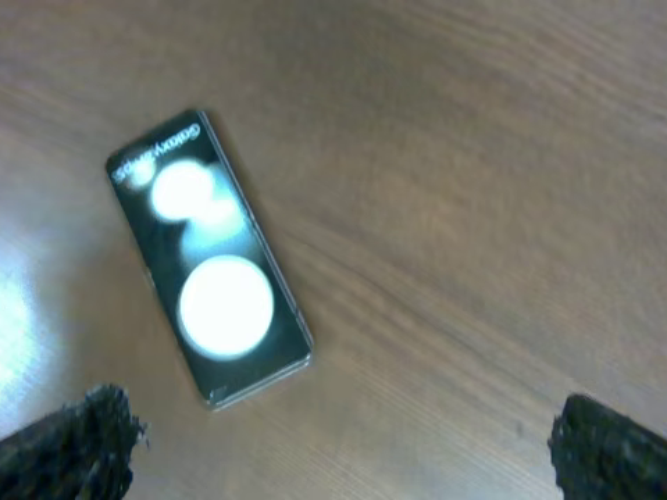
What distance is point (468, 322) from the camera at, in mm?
approx. 238 millimetres
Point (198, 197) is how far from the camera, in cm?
approx. 26.8 centimetres
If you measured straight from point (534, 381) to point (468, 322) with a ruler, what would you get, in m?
approx. 0.044 metres
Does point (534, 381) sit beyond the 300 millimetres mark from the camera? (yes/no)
no
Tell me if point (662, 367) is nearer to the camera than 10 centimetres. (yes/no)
no
